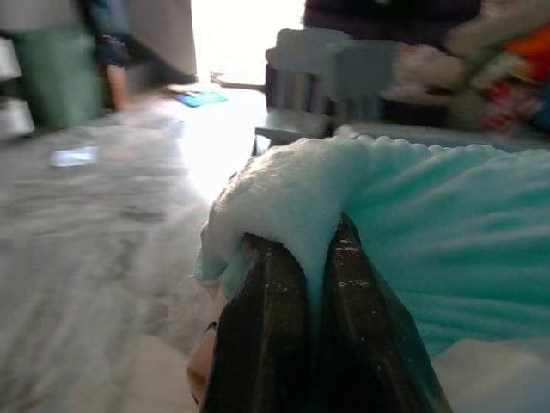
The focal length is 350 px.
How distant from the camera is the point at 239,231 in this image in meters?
0.08

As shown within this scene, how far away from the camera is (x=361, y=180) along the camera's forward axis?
0.11m

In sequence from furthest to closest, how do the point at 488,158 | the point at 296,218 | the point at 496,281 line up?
the point at 488,158 → the point at 496,281 → the point at 296,218

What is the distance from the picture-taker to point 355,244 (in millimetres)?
72

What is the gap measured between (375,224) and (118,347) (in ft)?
3.25

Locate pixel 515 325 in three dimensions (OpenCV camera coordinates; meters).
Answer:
(0.063, 0.031, 0.092)

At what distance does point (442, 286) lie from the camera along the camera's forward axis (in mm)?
103

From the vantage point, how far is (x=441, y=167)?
120 mm

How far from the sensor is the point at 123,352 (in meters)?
0.91

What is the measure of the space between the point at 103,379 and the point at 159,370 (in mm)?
132

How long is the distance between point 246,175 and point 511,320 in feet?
0.27

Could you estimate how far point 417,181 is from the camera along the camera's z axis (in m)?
0.12

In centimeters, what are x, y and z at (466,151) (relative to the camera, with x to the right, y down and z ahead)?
(6.9, -2.0, 12.7)

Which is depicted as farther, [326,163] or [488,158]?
[488,158]

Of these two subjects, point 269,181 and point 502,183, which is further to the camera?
point 502,183

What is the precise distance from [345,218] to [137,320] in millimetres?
1039

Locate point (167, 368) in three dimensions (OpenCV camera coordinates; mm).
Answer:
(-279, 409, 877)

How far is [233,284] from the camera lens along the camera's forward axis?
0.09m

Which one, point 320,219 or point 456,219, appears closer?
point 320,219

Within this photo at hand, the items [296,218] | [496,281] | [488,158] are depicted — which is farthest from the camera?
[488,158]

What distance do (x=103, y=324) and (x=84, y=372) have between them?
0.13 metres

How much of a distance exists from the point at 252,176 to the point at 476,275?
2.84 inches

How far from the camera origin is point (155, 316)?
1.00m
